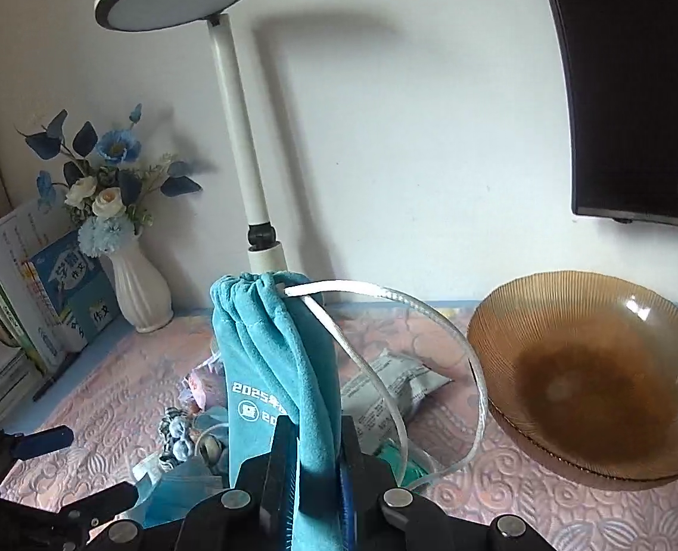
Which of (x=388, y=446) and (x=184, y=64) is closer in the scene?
(x=388, y=446)

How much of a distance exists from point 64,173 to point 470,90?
2.008 feet

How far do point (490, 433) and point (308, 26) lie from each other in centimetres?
48.0

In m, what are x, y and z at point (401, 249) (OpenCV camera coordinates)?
(0.084, -0.036, 0.488)

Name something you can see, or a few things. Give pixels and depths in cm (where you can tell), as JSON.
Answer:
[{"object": "amber glass bowl", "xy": [602, 376]}, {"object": "teal drawstring pouch", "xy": [281, 364], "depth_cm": 11.6}, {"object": "dark monitor", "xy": [662, 59]}]

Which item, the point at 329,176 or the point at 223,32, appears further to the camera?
the point at 329,176

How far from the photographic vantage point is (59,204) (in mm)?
554

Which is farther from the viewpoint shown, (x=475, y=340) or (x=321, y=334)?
(x=475, y=340)

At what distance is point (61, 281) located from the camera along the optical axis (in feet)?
1.732

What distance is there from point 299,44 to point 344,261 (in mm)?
302

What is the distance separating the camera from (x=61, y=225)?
1.838 feet

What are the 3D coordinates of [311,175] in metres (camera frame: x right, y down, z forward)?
(-0.034, -0.132, 0.469)

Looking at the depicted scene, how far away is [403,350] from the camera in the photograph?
39.7 cm

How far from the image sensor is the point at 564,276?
355mm

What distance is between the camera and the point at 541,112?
360 mm

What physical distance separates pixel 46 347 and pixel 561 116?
86.7 centimetres

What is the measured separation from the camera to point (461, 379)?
34.3cm

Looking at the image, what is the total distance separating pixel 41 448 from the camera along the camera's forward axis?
19.0cm
